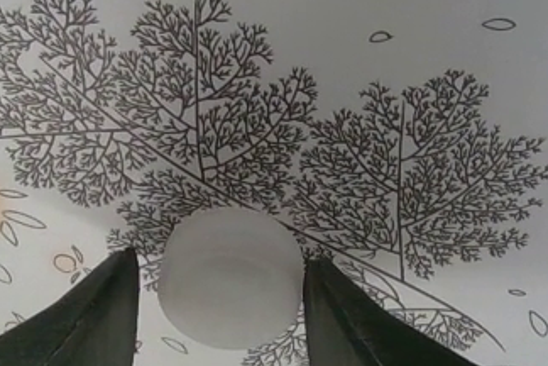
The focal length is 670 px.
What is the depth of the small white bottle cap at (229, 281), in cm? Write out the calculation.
True size ≈ 3.2 cm
Edge pixels: (222, 349), (238, 208)
Size in pixels = √((238 − 222)² + (349 − 208)²) = 142 px
Depth = focal length × true size / size in pixels = 670 × 3.2 / 142 = 15.1 cm
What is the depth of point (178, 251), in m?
0.143
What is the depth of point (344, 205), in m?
0.145
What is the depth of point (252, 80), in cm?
13.2
